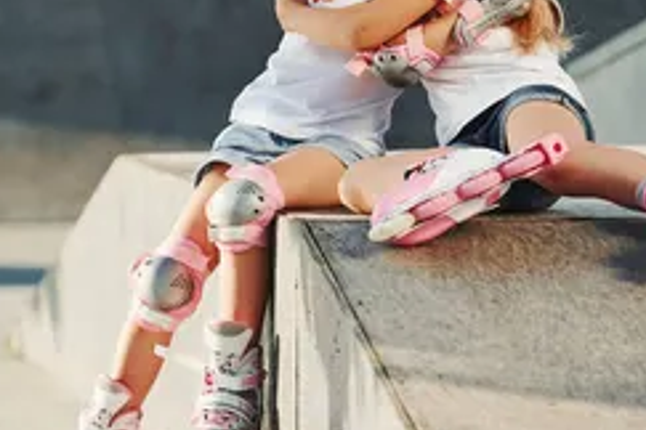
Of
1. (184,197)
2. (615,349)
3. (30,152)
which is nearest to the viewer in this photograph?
(615,349)

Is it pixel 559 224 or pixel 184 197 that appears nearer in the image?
pixel 559 224

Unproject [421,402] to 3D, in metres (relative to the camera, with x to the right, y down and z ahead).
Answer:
(0.19, 0.36, 5.42)

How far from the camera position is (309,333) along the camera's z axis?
599 cm

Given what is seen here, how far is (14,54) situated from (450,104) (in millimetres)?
7113

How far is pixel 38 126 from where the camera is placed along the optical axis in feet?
43.9

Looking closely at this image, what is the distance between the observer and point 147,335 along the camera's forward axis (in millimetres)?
6360

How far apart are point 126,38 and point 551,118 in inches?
291

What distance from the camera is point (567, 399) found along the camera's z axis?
546 centimetres

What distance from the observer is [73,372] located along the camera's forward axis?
8.80m

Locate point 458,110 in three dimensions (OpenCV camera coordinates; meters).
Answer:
(0.31, -0.24, 6.44)

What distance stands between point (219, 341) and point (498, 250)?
0.67 meters

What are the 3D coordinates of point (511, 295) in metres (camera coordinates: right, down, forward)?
(0.39, 0.17, 5.86)

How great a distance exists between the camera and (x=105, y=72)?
1347cm

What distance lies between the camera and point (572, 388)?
18.0 ft

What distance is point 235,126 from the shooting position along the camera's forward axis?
21.8ft

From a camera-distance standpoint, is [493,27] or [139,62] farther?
[139,62]

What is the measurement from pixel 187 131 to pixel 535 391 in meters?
8.12

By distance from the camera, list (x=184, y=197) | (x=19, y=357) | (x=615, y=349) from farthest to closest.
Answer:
(x=19, y=357), (x=184, y=197), (x=615, y=349)

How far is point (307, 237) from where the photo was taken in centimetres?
606

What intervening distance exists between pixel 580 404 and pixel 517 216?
87 centimetres

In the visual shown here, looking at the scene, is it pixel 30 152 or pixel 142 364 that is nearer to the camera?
pixel 142 364

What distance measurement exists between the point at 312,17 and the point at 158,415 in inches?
60.7
